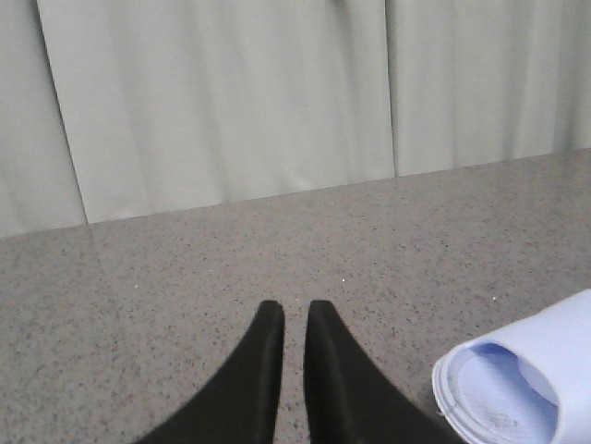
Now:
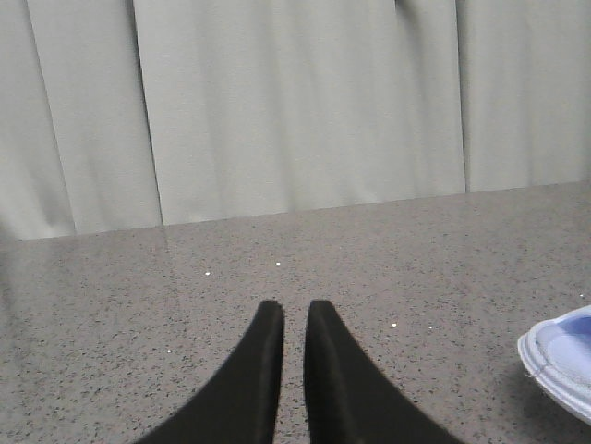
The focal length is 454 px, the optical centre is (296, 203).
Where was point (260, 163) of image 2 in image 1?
[189, 155]
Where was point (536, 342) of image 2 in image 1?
[448, 377]
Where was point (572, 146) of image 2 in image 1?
[492, 128]
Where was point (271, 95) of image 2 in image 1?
[197, 85]
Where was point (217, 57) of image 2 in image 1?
[134, 44]
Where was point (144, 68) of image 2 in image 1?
[51, 57]
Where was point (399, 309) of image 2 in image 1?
hidden
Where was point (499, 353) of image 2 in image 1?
[418, 369]
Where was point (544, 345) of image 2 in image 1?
[455, 377]
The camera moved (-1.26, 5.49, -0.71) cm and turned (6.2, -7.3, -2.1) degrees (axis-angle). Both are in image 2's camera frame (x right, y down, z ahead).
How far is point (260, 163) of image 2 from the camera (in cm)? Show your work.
Same point in image 1: (189, 155)
Lens distortion: small
Corrected for the turn = (189, 155) rotated by (-6.2, 7.3, 2.1) degrees = (250, 202)
Parallax in y = 202 - 163 = 39 px
Pixels from centre = 202 - 203 = -1 px
Depth = (focal length × move down - pixels from centre × move ahead) / parallax = (454 × 5.49 - (-1) × (-0.71)) / 39 = (2492.46 - 0.71) / 39 = 2491.75 / 39 = 63.9 cm
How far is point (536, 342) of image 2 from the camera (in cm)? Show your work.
Same point in image 1: (448, 377)
Lens distortion: small
Corrected for the turn = (448, 377) rotated by (-6.2, 7.3, 2.1) degrees = (517, 455)
Parallax in y = 455 - 342 = 113 px
Pixels from centre = 455 - 203 = 252 px
Depth = (focal length × move down - pixels from centre × move ahead) / parallax = (454 × 5.49 - 252 × (-0.71)) / 113 = (2492.46 - (-178.92)) / 113 = 2671.38 / 113 = 23.6 cm
